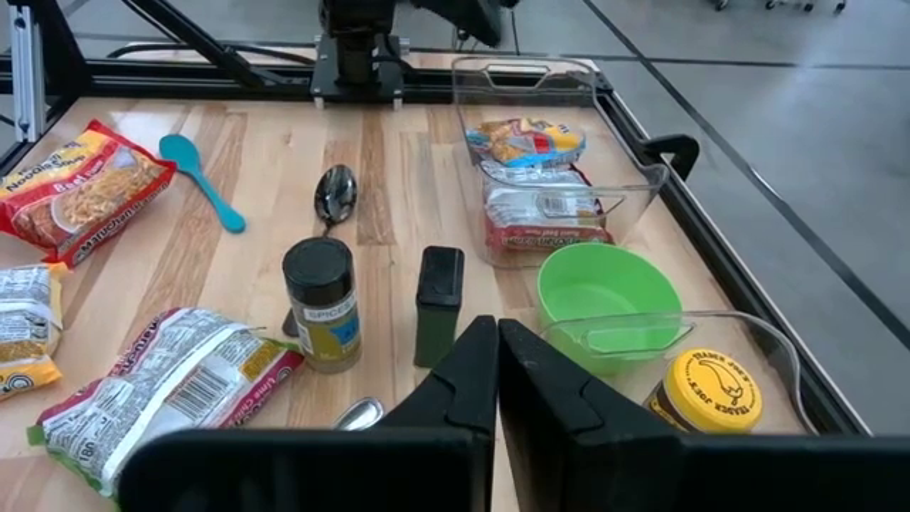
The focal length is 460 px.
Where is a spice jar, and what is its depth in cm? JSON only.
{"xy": [317, 265], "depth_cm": 29.2}
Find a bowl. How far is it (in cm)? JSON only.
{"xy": [599, 282], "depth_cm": 43.5}
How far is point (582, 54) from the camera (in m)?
3.23
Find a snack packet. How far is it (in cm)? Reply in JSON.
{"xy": [71, 199], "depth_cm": 40.6}
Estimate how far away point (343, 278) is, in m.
0.29
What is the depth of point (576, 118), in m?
0.67
